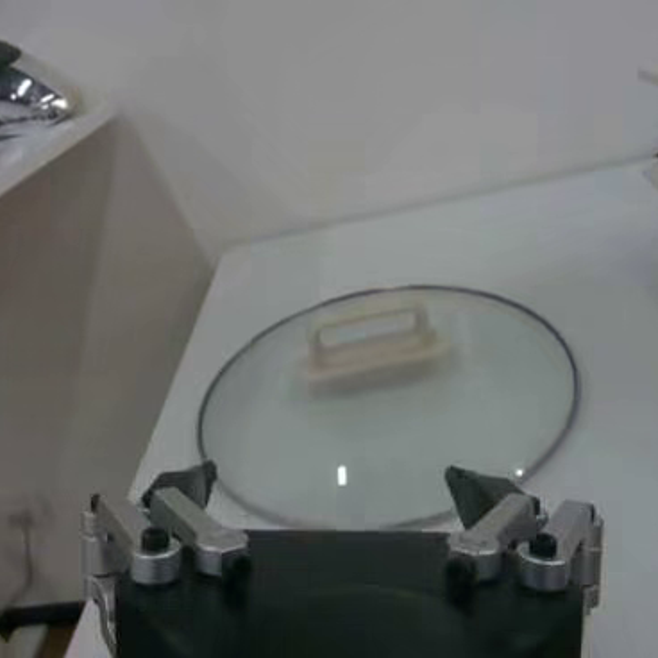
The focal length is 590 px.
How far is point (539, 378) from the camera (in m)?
0.415
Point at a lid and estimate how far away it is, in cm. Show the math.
Pixel: (404, 383)
Endpoints: (199, 426), (578, 390)
Apparent size = sqrt((578 - 199)**2 + (426 - 390)**2) = 381 px
True size ~ 27.6 cm
Distance = focal length * true size / apparent size = 590 * 27.6 / 381 = 42.7 cm
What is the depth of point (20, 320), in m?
0.846
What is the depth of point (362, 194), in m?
0.729
